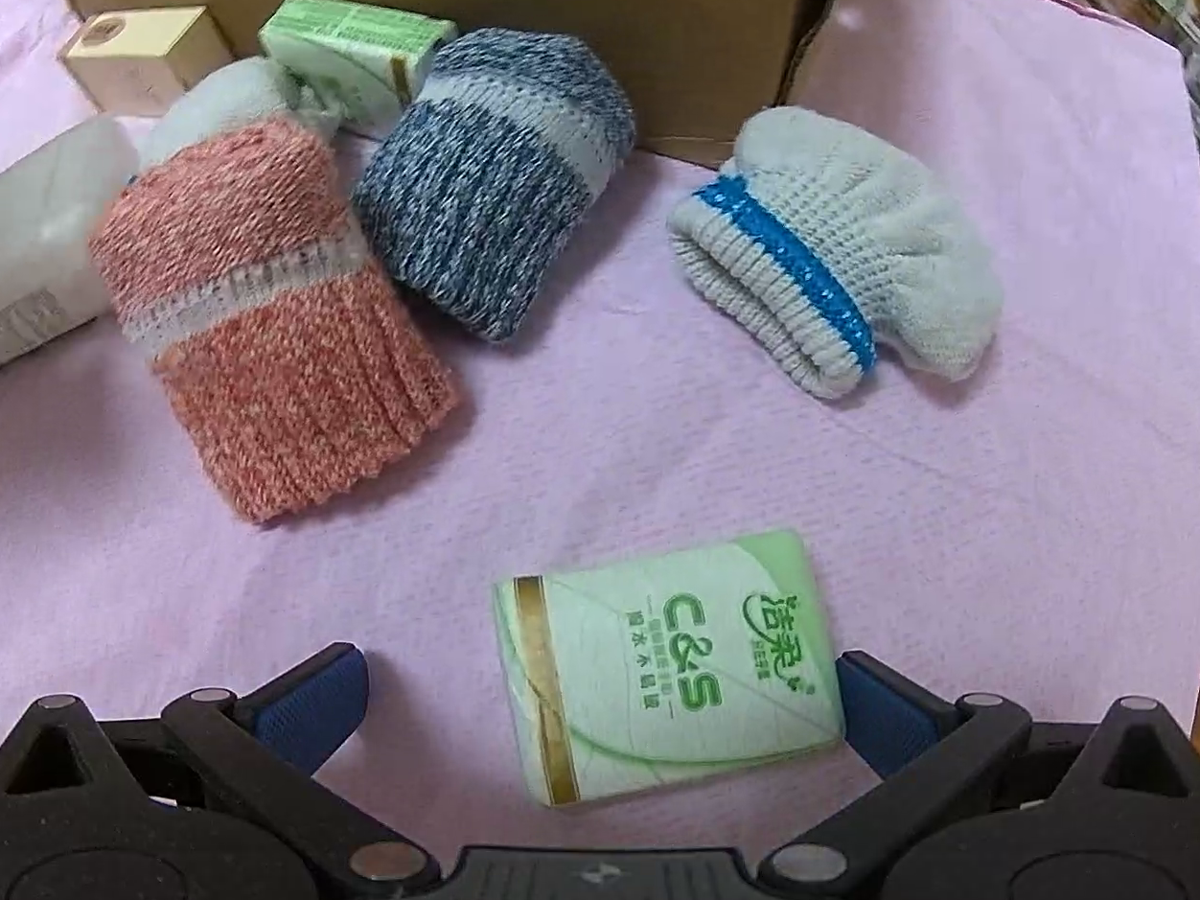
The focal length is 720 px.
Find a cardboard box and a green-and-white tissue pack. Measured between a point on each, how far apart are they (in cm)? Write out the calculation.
Cardboard box: at (132, 58), depth ≈ 17.3 cm
Green-and-white tissue pack: at (685, 664), depth ≈ 13.0 cm
Difference across the image ≈ 25.4 cm
Depth difference = 17.3 - 13.0 = 4.3 cm
Straight-line distance = √(difference across the image² + depth difference²) = √(25.4² + 4.3²) = 25.8 cm
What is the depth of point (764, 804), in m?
0.139
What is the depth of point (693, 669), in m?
0.130
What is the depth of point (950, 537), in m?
0.158
